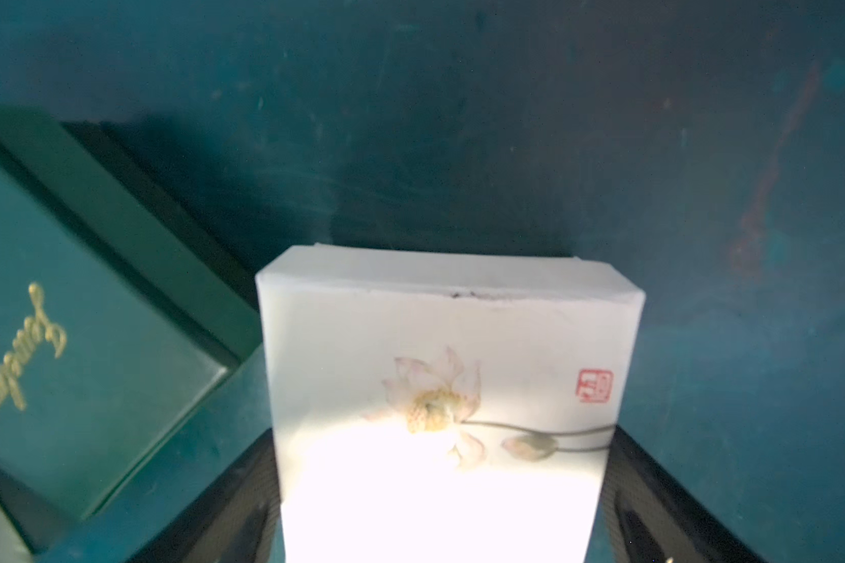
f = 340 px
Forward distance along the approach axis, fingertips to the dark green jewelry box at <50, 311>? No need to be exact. Roughly 1 centimeter
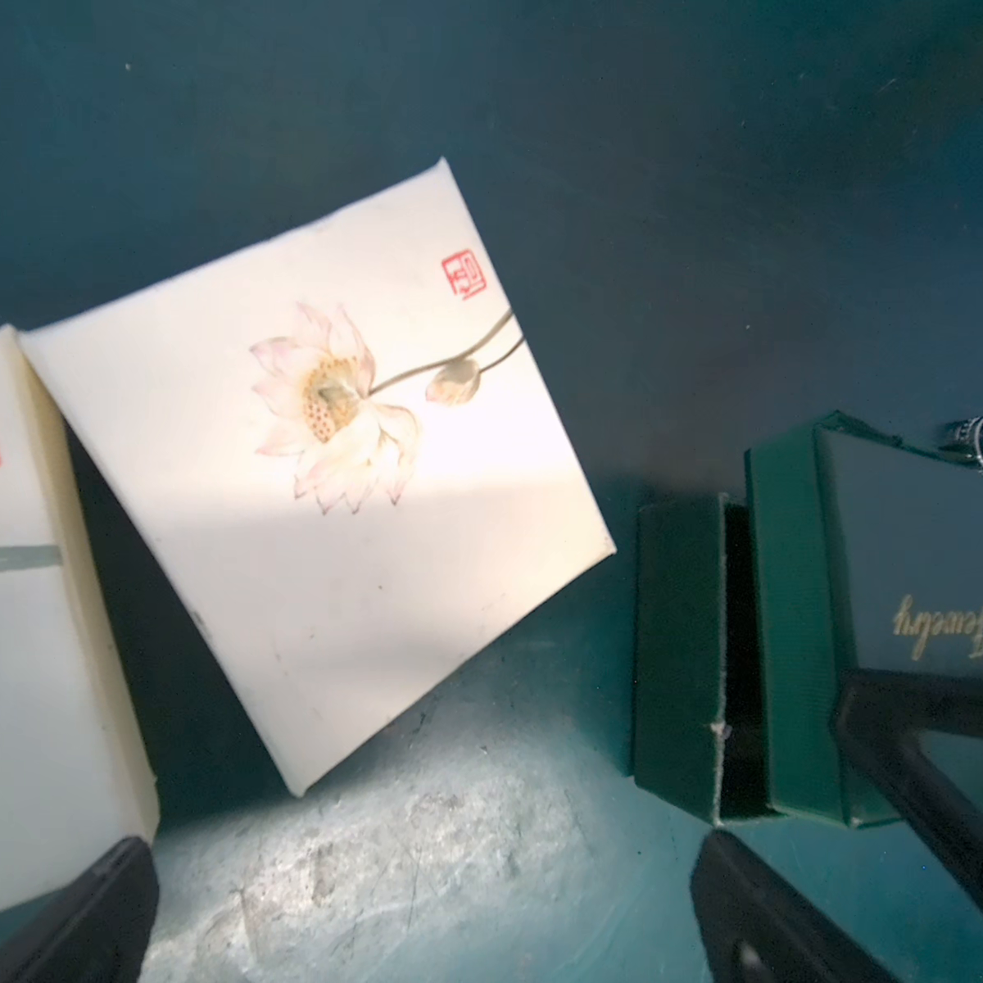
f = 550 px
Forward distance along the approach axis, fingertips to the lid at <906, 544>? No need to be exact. Roughly 6 centimeters
